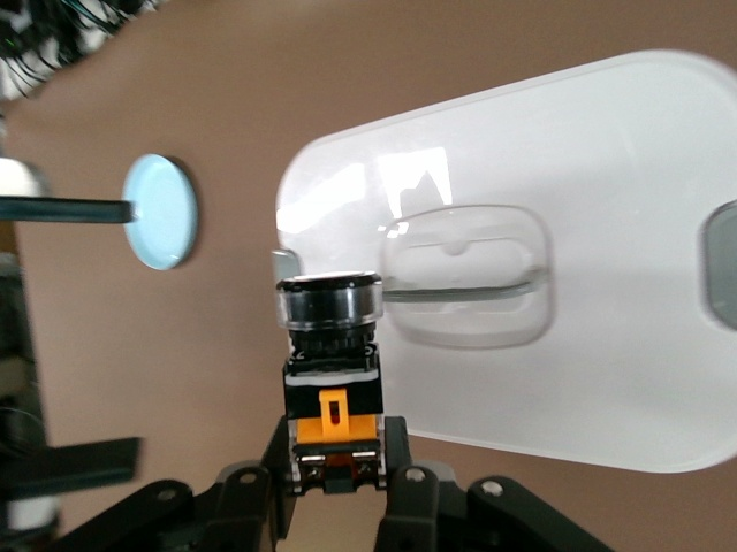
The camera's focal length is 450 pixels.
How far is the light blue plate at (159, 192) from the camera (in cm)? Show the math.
Real size ≈ 18.1 cm
Opposite edges: (156, 156), (165, 269)
Size in the image = sqrt((165 - 156)^2 + (269 - 156)^2) = 113 px
Depth = focal length * real size / size in the image = 450 * 18.1 / 113 = 72.1 cm
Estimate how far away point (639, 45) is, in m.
0.360
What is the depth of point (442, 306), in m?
0.311
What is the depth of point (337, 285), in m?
0.129
